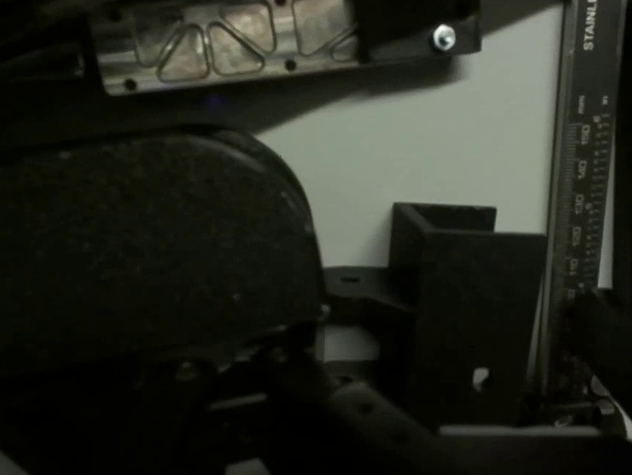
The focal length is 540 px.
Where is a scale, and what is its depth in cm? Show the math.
Position in the image: (594, 14)
Opposite edges: (551, 179), (607, 184)
Size in the image = √((607 - 551)² + (184 - 179)²) = 56 px
Real size ≈ 1.7 cm
Depth = focal length × real size / size in the image = 540 × 1.7 / 56 = 16.4 cm
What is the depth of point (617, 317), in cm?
14.0
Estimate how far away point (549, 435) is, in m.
0.10
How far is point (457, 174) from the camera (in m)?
0.16
